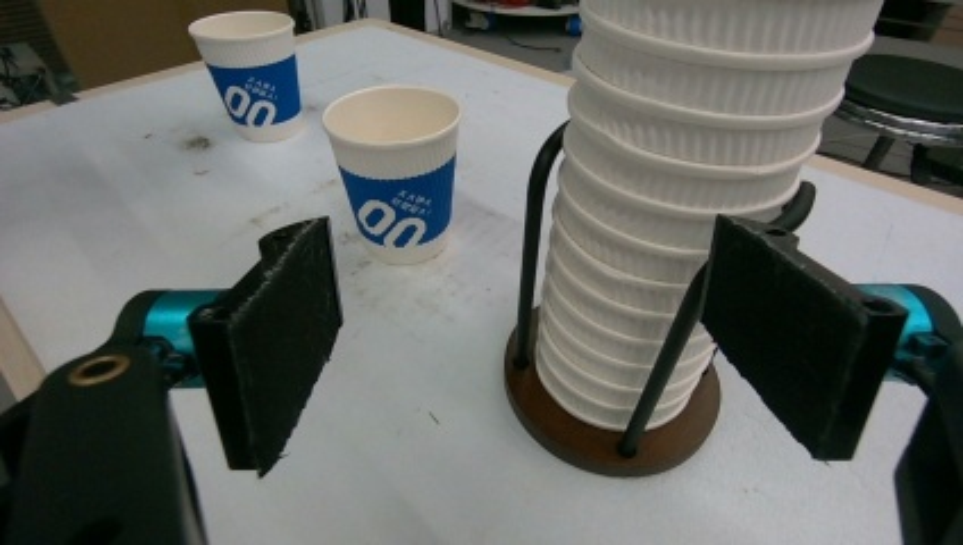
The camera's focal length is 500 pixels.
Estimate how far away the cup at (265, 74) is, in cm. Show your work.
True span ≈ 6.4 cm
Edges: (215, 80), (296, 71)
Apparent span = sqrt((296 - 215)^2 + (80 - 71)^2) = 81 px
Distance = focal length * true span / apparent span = 500 * 6.4 / 81 = 39.5 cm
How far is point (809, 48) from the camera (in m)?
0.112
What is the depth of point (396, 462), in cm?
22.1
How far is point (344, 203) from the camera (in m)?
0.372
